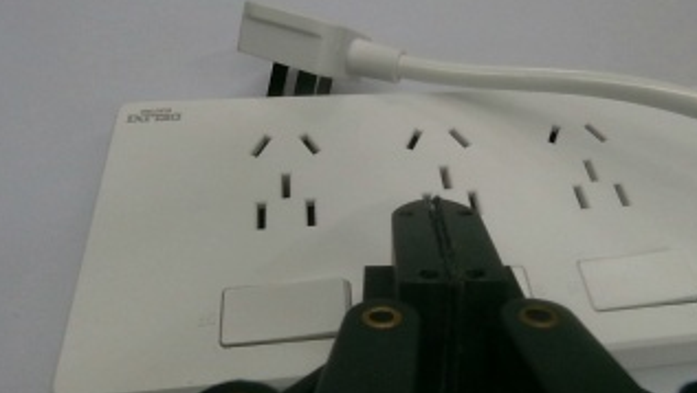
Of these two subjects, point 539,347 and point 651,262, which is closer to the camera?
point 539,347

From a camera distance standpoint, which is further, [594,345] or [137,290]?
[137,290]

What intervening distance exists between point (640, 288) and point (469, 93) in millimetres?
76

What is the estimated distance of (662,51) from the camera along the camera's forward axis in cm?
20.4

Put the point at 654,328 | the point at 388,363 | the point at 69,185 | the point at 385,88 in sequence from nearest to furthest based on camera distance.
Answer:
the point at 388,363, the point at 654,328, the point at 69,185, the point at 385,88

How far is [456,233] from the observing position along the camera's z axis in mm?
90

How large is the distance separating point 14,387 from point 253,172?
0.08m

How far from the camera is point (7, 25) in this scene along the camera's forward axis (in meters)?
0.20

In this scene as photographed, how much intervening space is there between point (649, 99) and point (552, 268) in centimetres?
5.2

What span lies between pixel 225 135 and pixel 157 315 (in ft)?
0.18

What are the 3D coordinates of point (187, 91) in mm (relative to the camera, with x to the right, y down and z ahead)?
(-59, -39, 185)

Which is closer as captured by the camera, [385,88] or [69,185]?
[69,185]

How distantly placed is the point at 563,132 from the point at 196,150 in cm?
10.9

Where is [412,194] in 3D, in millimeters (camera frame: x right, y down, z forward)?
(18, -1, 130)

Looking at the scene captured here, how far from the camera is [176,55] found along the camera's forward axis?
195 millimetres

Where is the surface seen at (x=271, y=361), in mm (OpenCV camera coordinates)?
(-17, 36, 105)

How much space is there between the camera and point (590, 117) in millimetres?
147

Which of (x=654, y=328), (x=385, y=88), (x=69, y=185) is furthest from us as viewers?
(x=385, y=88)

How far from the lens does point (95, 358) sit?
4.12 inches

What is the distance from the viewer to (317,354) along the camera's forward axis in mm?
105

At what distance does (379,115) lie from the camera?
0.15 m

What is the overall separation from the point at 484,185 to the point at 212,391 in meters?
0.09

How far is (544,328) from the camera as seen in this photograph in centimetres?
6.8
